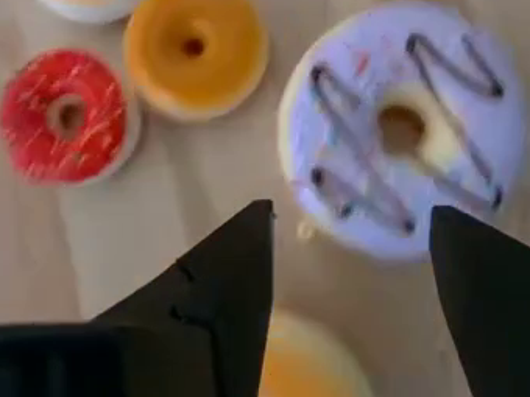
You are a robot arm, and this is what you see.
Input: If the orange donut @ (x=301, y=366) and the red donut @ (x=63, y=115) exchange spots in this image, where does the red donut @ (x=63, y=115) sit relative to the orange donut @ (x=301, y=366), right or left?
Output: right
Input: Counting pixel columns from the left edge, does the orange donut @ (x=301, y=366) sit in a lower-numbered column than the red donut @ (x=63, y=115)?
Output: no
